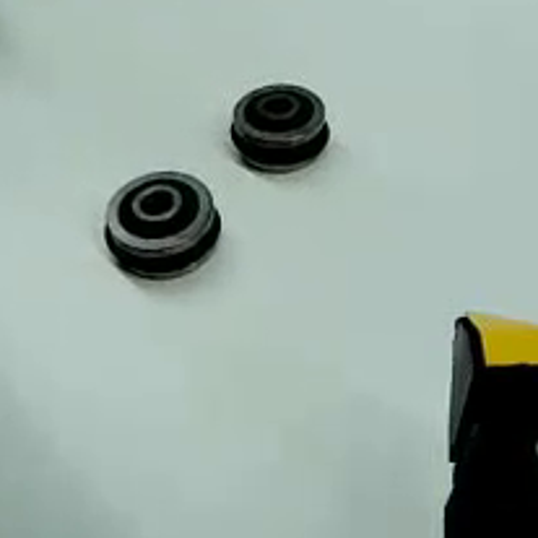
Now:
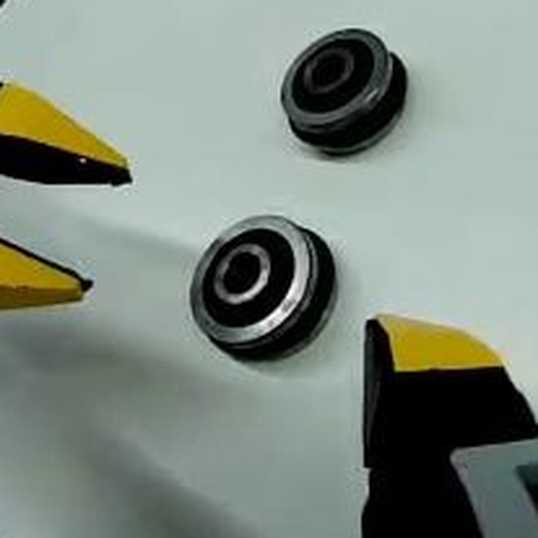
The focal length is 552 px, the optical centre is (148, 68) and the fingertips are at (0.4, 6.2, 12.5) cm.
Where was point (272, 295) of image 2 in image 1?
[170, 228]
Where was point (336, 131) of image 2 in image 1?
[260, 148]
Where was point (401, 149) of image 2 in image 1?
[308, 184]
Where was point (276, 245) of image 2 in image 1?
[190, 199]
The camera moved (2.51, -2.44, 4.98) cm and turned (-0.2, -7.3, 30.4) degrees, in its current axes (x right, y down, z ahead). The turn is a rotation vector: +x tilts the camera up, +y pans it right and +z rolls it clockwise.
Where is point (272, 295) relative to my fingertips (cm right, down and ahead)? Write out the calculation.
In image 1: (170, 228)
Lens distortion: too large to triangulate
Depth ≈ 13.9 cm
Right of the camera ≈ 3.4 cm
Down from the camera ≈ 6.2 cm
From the fingertips = (right, down, depth) - fingertips = (3.4, 6.2, 13.9) - (0.4, 6.2, 12.5) = (3.0, 0.0, 1.4) cm
Would the fingertips close on that exact spot? maybe
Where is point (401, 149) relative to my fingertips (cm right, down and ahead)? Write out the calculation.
In image 1: (308, 184)
Lens distortion: large, but it mostly cancels out here
Corrected for the turn = (308, 184) rotated by (0.2, 7.3, -30.4) degrees = (423, 67)
Parallax in y = 67 - 149 = -82 px
Pixels from centre = 67 - 68 = -1 px
Depth = (focal length · move down - pixels from centre · move ahead) / parallax = (552 · (-2.44) - (-1) · 4.98) / (-82) = (-1346.88 - (-4.98)) / (-82) = -1341.9 / (-82) = 16.4 cm
Right of the camera ≈ 8.2 cm
Down from the camera ≈ 2.6 cm
From the fingertips = (right, down, depth) - fingertips = (8.2, 2.6, 16.4) - (0.4, 6.2, 12.5) = (7.8, -3.6, 3.9) cm
Would the fingertips close on that exact spot? no
